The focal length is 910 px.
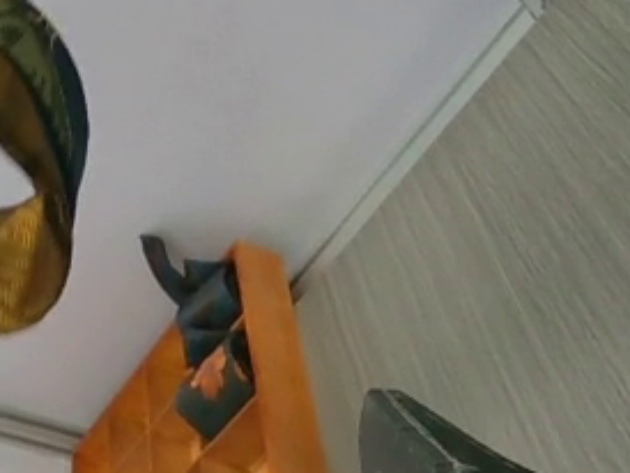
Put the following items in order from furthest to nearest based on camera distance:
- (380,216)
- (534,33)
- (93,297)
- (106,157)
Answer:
(93,297), (106,157), (380,216), (534,33)

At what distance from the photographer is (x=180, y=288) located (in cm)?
81.2

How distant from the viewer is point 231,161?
0.783m

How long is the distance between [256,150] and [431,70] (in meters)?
0.157

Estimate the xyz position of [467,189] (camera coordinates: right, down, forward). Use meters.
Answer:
(0.100, -0.031, 0.629)

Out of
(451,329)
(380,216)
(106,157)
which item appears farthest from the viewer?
(106,157)

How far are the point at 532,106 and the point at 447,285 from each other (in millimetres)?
126

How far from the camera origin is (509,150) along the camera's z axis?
2.004 feet

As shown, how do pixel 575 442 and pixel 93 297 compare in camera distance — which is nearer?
pixel 575 442

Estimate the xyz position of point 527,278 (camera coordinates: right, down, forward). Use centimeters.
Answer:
(12.3, 2.6, 55.2)

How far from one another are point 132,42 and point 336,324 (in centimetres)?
27.0

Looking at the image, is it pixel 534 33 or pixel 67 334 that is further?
pixel 67 334

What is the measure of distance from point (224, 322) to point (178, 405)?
8.0cm

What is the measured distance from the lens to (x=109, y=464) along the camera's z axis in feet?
2.869

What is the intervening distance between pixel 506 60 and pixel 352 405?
0.855ft

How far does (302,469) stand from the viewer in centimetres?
63.0

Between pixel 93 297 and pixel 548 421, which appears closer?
pixel 548 421

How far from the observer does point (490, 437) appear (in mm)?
529

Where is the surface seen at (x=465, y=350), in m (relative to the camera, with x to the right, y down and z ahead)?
(0.091, 0.071, 0.573)

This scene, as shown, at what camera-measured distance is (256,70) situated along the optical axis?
73.3cm

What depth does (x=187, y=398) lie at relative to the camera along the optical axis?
70.6 cm

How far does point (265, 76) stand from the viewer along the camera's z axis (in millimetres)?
739

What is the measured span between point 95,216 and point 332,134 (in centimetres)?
22.0
